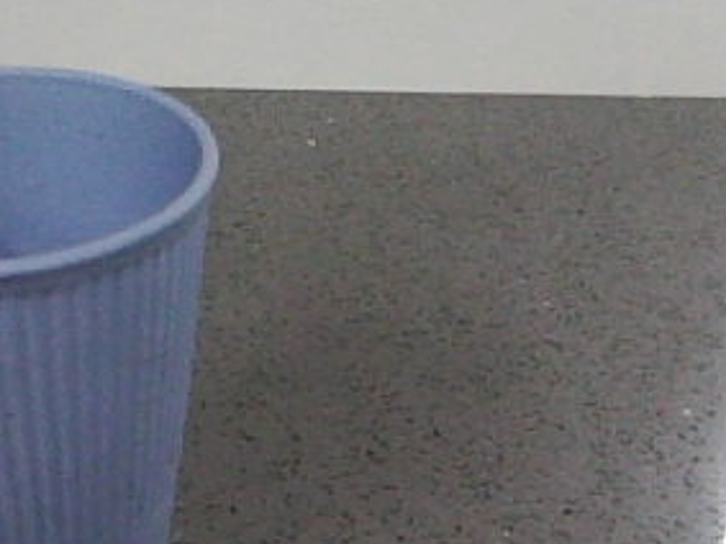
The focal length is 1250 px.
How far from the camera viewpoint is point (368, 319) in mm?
380

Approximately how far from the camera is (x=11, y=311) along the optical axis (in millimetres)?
197

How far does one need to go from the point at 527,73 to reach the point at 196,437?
25.7 cm

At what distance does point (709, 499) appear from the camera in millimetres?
319

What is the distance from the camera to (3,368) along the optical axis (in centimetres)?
20.4

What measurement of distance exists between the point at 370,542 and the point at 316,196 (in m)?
0.175

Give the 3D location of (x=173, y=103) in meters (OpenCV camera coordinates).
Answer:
(-0.037, -0.033, 0.246)

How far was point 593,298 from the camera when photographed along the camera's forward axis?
396 millimetres

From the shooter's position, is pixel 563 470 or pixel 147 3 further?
pixel 147 3

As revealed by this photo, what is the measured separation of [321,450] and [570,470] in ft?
0.209

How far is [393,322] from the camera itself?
38.0 centimetres

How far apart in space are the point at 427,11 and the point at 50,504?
33.1cm

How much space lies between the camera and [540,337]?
0.376 metres

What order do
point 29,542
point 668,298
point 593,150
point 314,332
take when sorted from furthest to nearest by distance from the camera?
1. point 593,150
2. point 668,298
3. point 314,332
4. point 29,542

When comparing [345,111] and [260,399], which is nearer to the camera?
[260,399]

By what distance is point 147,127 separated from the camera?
0.825 ft

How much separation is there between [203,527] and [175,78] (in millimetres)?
271

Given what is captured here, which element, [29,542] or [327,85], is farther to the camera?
[327,85]

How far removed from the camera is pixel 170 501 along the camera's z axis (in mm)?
257

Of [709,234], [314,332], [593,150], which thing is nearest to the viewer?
[314,332]

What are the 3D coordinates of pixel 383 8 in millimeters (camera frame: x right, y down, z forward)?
(8, -105, 512)

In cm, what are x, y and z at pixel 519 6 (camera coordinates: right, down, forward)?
(6.1, -10.5, 50.8)

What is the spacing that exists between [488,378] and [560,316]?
0.042 metres
